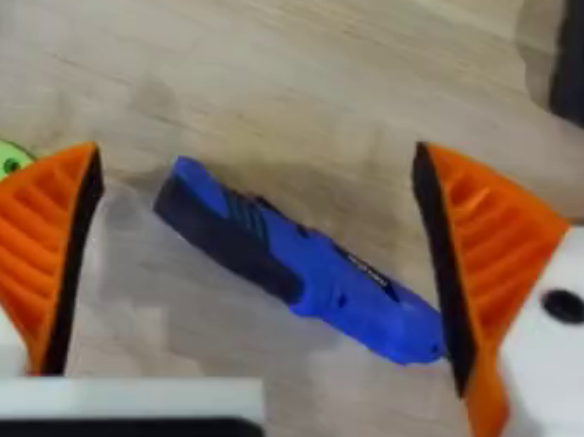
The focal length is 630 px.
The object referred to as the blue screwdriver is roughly 20 cm long.
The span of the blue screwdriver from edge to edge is 5 cm.
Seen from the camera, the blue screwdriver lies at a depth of 36 cm.
